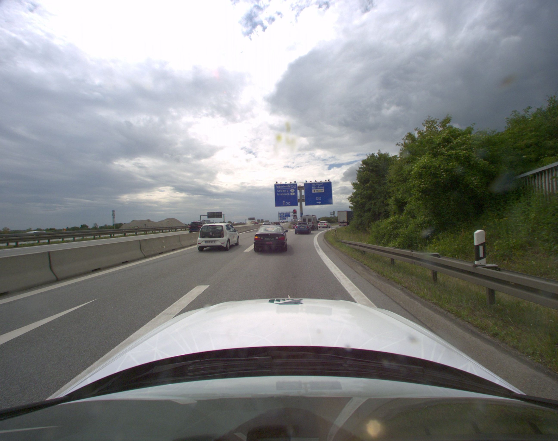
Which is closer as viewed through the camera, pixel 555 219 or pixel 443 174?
pixel 555 219

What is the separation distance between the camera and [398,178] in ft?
47.1

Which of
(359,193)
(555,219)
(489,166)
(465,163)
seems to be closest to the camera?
(555,219)

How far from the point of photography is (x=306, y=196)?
171 ft

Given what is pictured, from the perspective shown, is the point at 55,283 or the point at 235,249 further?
the point at 235,249

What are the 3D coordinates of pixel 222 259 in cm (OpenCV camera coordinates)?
(-245, 162, 845)

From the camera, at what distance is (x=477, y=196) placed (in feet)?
31.5

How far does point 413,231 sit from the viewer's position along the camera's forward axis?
10.3 m

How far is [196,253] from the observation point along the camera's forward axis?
33.3ft

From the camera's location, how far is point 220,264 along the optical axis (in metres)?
7.53

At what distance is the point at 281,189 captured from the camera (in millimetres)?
52146

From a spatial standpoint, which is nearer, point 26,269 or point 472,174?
point 26,269

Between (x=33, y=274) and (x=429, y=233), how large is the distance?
14.7 m

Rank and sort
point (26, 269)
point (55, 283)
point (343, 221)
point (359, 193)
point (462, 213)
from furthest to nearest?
point (343, 221)
point (359, 193)
point (462, 213)
point (55, 283)
point (26, 269)

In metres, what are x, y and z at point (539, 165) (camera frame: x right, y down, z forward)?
(9.42, -1.95, 7.67)

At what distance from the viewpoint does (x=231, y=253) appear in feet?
33.2

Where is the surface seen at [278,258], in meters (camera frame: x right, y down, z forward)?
(-0.19, 1.68, 9.09)

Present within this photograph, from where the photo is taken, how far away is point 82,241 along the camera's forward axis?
19481 millimetres

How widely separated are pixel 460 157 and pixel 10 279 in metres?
15.0

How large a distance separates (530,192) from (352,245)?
614cm

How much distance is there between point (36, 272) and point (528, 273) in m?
12.1

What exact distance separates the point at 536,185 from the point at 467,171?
2.04 meters

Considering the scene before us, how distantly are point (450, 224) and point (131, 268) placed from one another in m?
13.7
